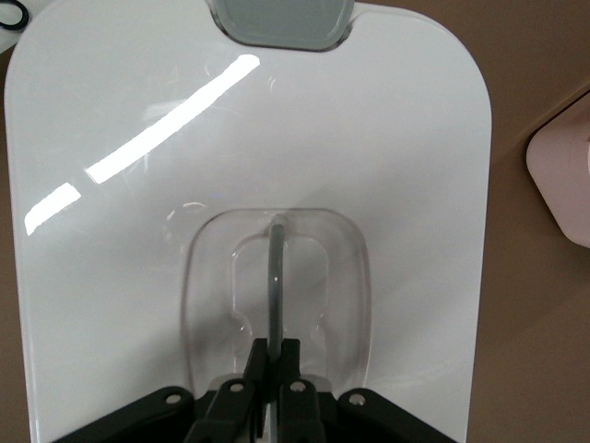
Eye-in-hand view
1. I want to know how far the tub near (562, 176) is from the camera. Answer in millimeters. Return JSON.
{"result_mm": 434}
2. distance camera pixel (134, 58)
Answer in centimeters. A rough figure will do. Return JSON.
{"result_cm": 15}
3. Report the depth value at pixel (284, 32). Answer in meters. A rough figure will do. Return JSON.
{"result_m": 0.16}
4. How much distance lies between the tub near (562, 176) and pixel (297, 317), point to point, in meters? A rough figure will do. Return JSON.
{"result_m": 0.42}
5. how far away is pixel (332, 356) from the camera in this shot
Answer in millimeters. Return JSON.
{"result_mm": 195}
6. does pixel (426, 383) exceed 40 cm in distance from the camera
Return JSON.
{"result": false}
